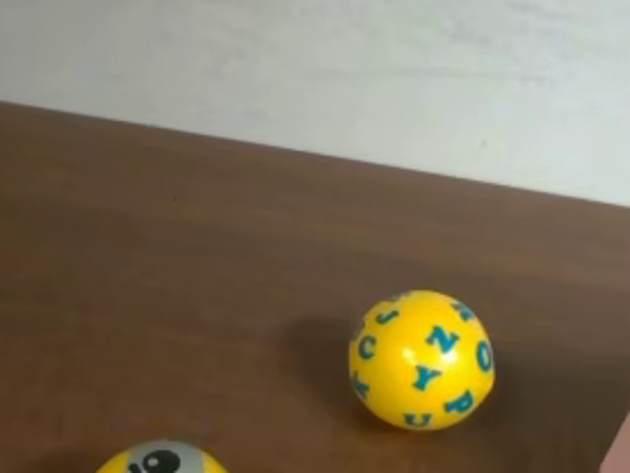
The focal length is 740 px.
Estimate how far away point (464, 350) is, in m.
0.322
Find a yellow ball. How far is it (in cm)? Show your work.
Position in the image: (421, 357)
Edge pixels: (350, 359), (491, 359)
Span in the image = 491 - 350 = 141 px
Real span ≈ 6.3 cm
Depth = focal length · real span / span in the image = 740 · 6.3 / 141 = 33.1 cm
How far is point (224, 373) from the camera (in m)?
0.369
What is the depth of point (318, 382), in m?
0.374
